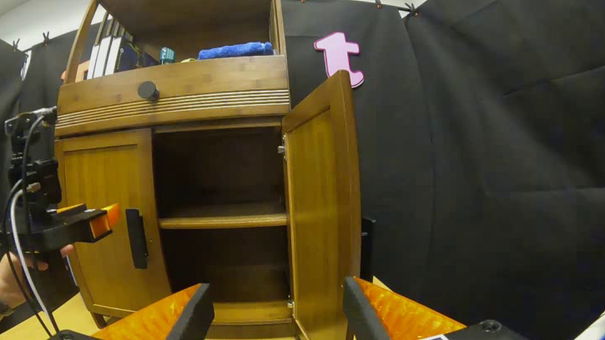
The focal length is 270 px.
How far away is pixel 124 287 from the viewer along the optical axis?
451mm

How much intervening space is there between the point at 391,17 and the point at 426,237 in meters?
1.203

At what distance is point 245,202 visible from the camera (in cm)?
80.2

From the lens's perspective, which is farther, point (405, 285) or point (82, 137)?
point (405, 285)

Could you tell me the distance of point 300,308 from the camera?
1.662ft

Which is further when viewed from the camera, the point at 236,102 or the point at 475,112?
the point at 475,112

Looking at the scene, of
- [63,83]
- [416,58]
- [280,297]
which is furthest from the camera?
[416,58]

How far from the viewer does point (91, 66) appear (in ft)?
1.655

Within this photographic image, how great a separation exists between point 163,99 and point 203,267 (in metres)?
0.700

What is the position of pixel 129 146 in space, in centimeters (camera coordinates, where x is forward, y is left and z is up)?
(46.3, 35.2, 5.7)

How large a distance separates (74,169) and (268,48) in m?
0.545

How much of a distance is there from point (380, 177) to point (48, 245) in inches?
40.88

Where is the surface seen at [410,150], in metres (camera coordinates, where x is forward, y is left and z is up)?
(1.057, -0.455, 0.092)

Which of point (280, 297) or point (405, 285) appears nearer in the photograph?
point (280, 297)

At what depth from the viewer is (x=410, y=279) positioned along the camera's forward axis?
1039 mm

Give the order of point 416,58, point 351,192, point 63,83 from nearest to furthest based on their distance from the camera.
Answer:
point 351,192
point 63,83
point 416,58

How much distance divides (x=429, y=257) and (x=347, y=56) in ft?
3.425

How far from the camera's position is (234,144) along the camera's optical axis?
0.857m

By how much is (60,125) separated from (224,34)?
720 millimetres

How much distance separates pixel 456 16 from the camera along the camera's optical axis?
2.962ft

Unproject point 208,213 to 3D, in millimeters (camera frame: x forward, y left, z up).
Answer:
(628, 233, -125)

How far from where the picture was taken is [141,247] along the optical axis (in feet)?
1.424

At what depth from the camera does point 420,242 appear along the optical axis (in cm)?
104.6
